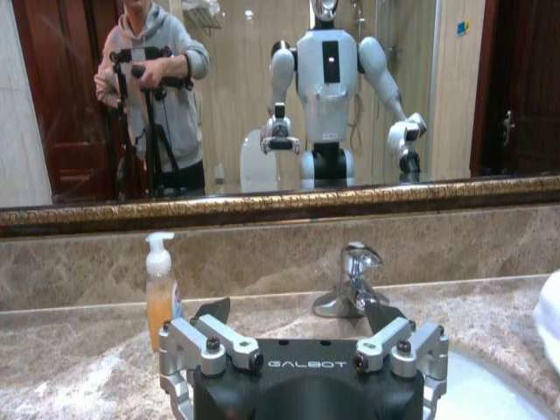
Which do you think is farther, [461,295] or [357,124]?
[357,124]

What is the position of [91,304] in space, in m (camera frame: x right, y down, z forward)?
(-0.393, 0.142, 0.573)

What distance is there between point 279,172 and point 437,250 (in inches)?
69.33

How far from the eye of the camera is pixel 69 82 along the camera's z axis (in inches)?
61.14

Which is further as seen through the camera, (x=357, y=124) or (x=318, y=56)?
(x=357, y=124)

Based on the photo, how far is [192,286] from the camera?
566mm

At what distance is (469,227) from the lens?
54.5 cm

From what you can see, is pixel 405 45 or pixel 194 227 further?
pixel 405 45

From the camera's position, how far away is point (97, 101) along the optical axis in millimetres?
1584

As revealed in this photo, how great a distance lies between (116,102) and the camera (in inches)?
55.39

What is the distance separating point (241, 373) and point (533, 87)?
1.732m

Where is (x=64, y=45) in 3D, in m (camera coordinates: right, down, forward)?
(-1.184, -0.672, 1.520)

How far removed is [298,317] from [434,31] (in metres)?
2.016

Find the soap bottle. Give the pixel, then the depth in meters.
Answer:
[159,293], 0.453 meters

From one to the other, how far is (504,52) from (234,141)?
1.975 meters

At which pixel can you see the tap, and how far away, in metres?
(350, 281), 0.450 metres

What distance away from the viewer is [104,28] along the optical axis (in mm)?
1543

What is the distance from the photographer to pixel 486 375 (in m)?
0.402

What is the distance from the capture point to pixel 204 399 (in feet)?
0.348
